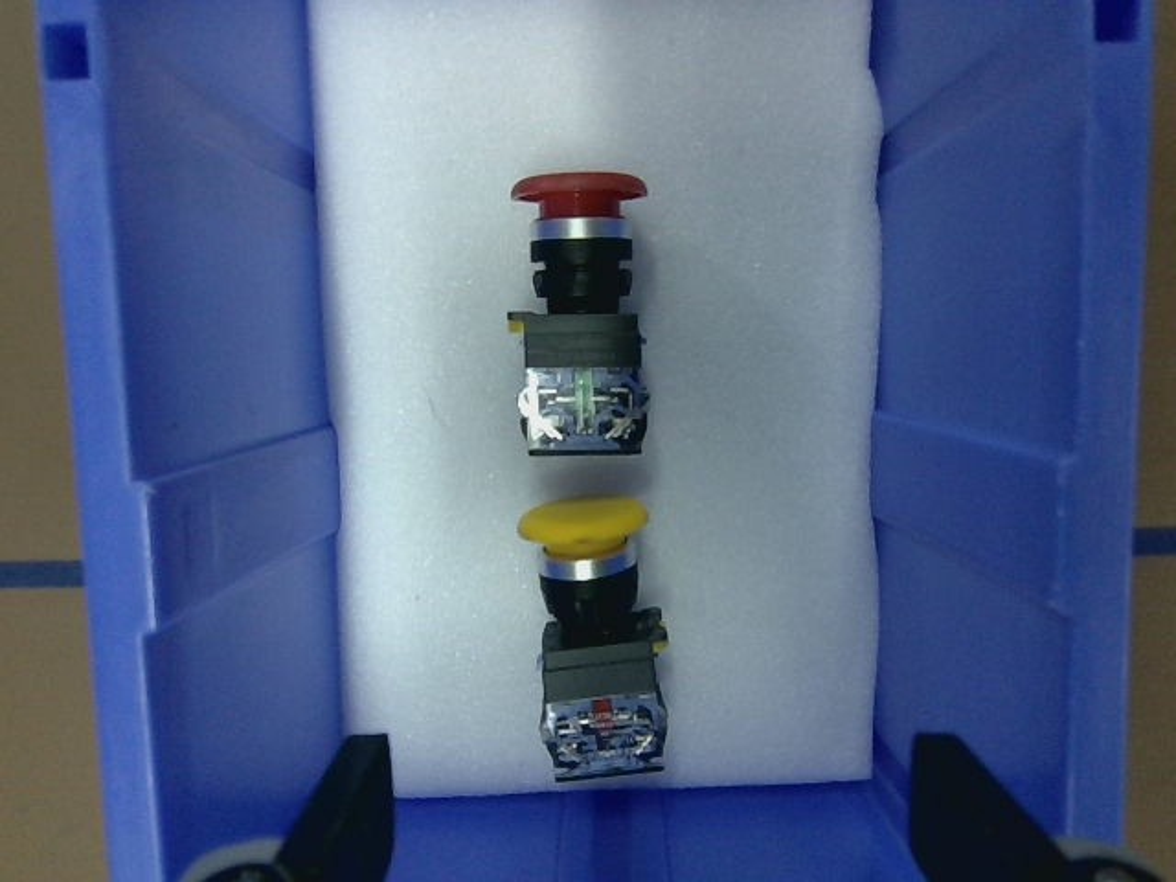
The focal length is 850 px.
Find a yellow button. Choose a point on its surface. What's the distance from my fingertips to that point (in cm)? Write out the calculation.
Where the fingertips would meet: at (659, 750), depth ≈ 16.0 cm
Yellow button: at (581, 528), depth ≈ 24.2 cm
Forward = object depth - fingertip depth = 24.2 - 16.0 = 8.2 cm
Right of the fingertips ≈ -1.6 cm
Down from the fingertips ≈ -3.4 cm
Distance = √(forward² + right² + down²) = √(8.2² + (-1.6)² + (-3.4)²) = 9.0 cm
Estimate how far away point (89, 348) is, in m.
0.160
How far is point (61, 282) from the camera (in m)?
0.159
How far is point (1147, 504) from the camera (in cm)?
29.8
